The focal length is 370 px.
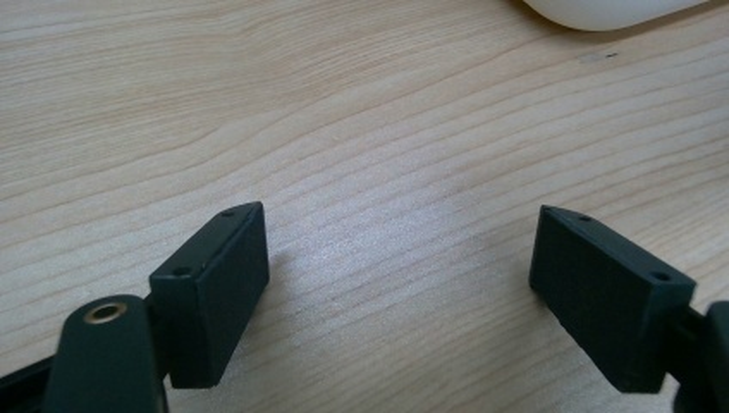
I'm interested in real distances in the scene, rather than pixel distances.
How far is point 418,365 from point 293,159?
2.97 inches

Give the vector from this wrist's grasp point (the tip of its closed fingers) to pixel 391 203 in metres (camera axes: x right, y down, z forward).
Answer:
(-0.001, -0.008, 0.006)

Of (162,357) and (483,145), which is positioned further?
(483,145)

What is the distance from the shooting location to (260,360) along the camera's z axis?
99 millimetres

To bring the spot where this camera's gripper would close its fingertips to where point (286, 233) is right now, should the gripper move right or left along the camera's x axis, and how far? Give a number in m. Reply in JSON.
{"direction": "left", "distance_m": 0.034}

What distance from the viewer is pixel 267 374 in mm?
98

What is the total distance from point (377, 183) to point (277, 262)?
4.0 cm

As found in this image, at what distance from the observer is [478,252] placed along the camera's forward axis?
113mm

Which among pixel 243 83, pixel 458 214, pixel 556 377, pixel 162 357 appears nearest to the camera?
pixel 162 357

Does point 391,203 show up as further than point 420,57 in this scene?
No

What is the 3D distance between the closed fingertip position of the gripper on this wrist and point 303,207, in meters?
0.030

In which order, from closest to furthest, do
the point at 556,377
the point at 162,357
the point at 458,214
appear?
the point at 162,357 < the point at 556,377 < the point at 458,214

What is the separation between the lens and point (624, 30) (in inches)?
6.19

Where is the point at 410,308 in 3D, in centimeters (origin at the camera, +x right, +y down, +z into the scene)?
(1.3, 2.9, 10.6)

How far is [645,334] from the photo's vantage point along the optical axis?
2.40 inches

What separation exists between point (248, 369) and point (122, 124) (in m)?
0.098

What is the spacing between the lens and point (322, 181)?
12.3cm

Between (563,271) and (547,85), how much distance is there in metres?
0.093

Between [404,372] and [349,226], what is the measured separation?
0.045 meters

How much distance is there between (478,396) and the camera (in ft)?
0.314

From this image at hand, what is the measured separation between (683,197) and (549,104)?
5.3cm

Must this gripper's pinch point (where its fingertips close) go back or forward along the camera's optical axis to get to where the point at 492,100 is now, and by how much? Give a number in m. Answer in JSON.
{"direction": "forward", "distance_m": 0.026}

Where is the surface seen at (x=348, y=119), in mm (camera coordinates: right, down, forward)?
(-6, -31, 135)

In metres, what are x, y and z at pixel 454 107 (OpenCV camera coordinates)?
(0.033, -0.037, 0.138)

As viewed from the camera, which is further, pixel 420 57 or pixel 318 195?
pixel 420 57

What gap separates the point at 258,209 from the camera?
0.279ft

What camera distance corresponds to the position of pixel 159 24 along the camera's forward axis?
15.8cm
